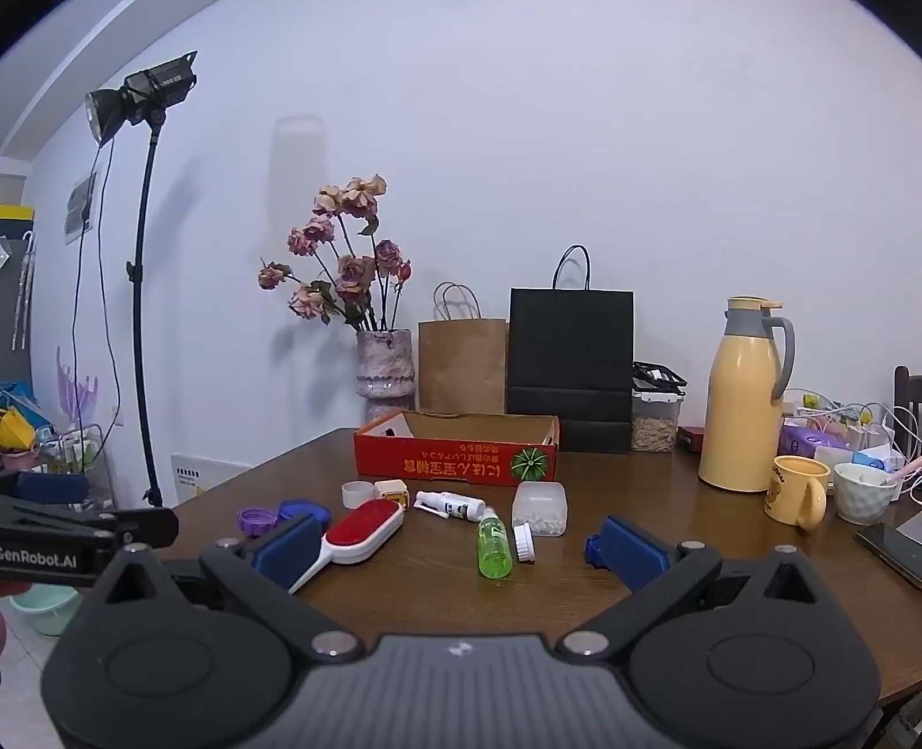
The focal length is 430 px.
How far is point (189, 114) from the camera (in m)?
1.029
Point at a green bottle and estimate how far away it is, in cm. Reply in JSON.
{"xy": [494, 560], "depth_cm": 39.4}
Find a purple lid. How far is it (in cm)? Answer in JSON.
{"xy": [254, 521], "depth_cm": 45.4}
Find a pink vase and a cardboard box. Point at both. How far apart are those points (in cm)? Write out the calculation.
Pink vase: at (385, 375), depth ≈ 90.4 cm
Cardboard box: at (478, 448), depth ≈ 64.5 cm
Difference in the image plane ≈ 23.2 cm
Depth difference = 90.4 - 64.5 = 25.9 cm
Straight-line distance = sqrt(difference in the image plane^2 + depth difference^2) = sqrt(23.2^2 + 25.9^2) = 34.8 cm
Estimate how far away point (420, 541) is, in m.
0.476
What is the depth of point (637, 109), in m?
0.768
